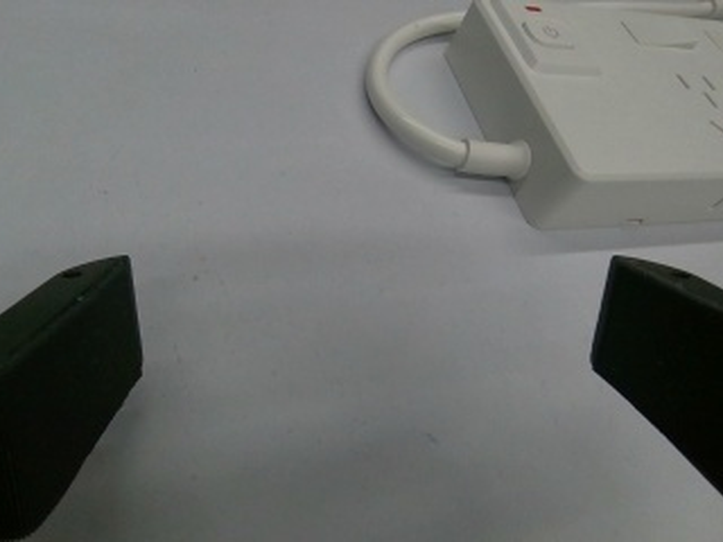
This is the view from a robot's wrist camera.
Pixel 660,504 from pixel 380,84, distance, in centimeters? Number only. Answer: 14.2
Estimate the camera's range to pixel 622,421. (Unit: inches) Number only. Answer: 5.2
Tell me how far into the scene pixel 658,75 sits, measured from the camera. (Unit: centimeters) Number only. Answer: 18.0
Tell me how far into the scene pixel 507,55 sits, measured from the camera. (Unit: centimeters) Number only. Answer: 16.4
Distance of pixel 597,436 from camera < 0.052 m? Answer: No.
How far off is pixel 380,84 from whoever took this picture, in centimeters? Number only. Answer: 16.2
